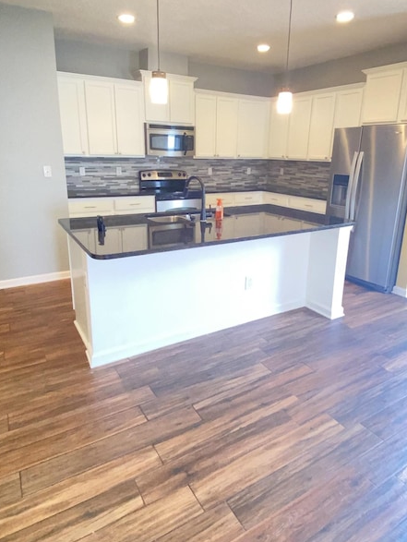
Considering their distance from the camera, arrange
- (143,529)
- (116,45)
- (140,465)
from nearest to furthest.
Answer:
(143,529)
(140,465)
(116,45)

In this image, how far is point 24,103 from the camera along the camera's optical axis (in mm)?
3490

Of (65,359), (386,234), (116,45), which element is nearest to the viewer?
(65,359)

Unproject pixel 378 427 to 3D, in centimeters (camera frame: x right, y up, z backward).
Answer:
(100, -88, -204)

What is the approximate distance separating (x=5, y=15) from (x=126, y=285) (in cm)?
291

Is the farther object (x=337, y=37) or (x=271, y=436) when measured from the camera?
(x=337, y=37)

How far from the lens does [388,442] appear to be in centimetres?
194

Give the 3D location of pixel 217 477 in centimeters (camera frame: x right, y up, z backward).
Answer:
(7, -97, -174)

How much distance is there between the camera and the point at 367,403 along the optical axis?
223cm

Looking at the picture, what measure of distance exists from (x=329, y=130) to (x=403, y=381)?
3.65m

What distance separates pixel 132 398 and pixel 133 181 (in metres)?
3.57

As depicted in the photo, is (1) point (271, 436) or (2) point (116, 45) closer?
(1) point (271, 436)

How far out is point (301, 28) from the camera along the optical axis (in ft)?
11.7

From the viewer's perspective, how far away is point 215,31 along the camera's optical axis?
376 centimetres

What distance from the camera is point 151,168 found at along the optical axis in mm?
5176

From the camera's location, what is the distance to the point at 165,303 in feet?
8.97

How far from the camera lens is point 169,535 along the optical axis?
59.2 inches

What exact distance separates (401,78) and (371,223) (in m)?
1.57

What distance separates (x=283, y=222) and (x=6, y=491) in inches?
93.4

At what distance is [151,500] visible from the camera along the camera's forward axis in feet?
5.37

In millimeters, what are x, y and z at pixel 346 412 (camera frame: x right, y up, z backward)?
(858, -833, -2152)

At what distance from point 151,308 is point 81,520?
1349mm

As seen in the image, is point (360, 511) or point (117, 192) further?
point (117, 192)
